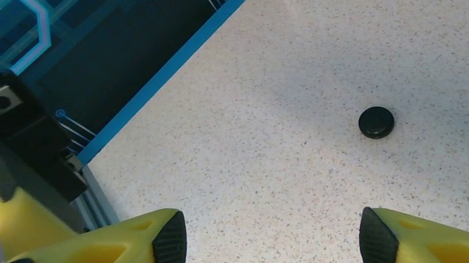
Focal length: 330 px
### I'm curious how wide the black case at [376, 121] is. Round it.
Around 0.05 m

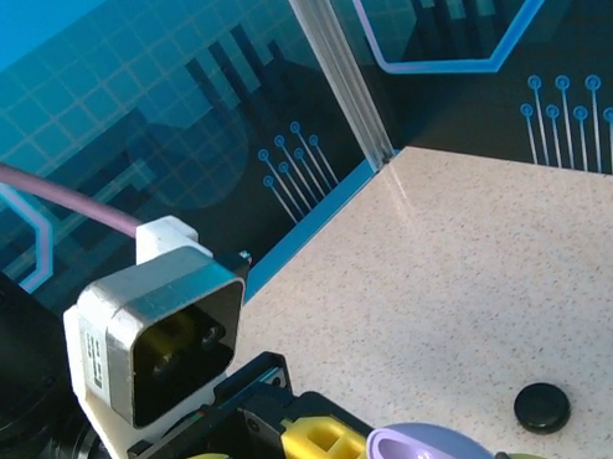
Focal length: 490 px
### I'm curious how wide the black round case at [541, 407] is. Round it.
Around 0.05 m

